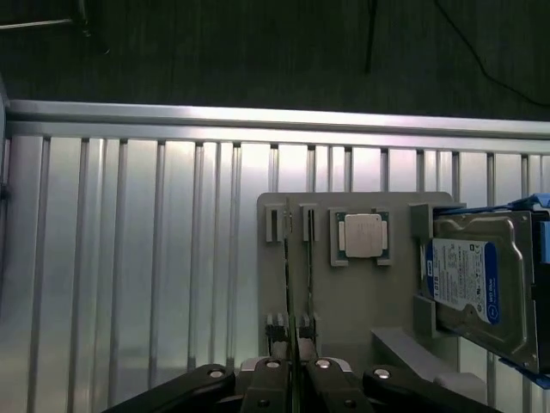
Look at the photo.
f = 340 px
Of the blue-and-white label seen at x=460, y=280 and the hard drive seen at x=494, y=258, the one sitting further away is the blue-and-white label.
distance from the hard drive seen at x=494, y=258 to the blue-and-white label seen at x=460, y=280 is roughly 0.046m
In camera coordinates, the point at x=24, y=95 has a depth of 1.172m.
